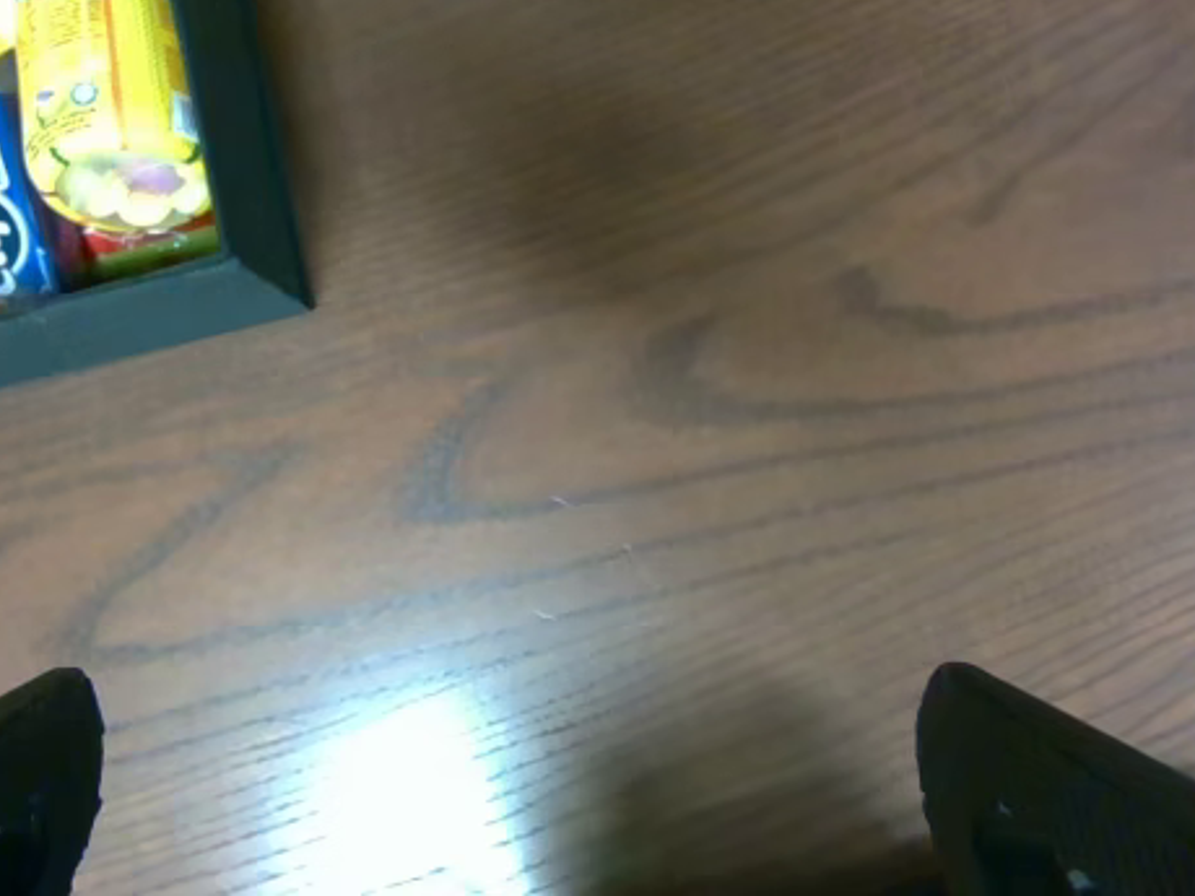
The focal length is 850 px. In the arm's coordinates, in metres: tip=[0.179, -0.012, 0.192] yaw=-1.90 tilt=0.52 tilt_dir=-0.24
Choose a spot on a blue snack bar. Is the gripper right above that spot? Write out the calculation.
Blue snack bar: pixel (6, 242)
Spot straight below the gripper: (529, 572)
Gap right in the image ≈ -0.165 m
Gap up in the image ≈ 0.105 m
Image right, in the arm's axes = (cos(yaw), sin(yaw)) = (cos(-1.90), sin(-1.90)) = (-0.323, -0.946)
Image up, in the arm's axes = (-sin(yaw), cos(yaw)) = (0.946, -0.323)
Move = gap right * image right + gap up * image up = -0.165 * (-0.323, -0.946) + 0.105 * (0.946, -0.323) = (0.153, 0.122) m
Goal = tip + move = (0.179, -0.012) + (0.153, 0.122) = (0.332, 0.110) m
Length of the move = sqrt(0.153^2 + 0.122^2) = 0.196 m
Lined up (within 0.02 m)? 0.196 >= 0.02, so no
